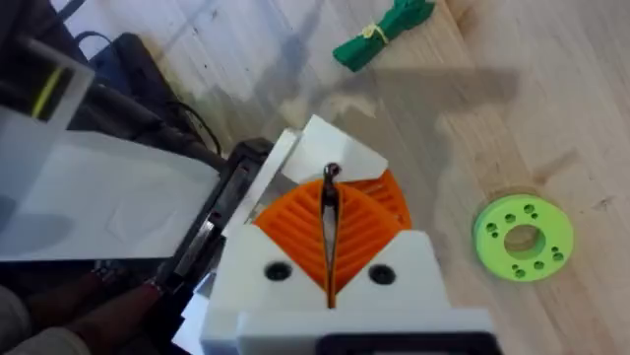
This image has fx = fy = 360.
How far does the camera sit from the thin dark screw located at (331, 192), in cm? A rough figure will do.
About 16cm.
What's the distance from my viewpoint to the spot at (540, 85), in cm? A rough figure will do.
About 34cm from the camera.
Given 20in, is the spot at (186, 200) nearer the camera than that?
yes
